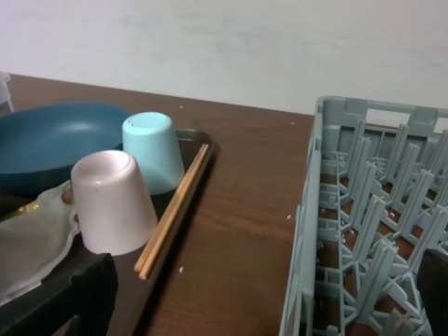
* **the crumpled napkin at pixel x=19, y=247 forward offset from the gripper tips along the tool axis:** 0.146 metres
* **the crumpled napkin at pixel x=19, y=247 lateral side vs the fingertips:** left
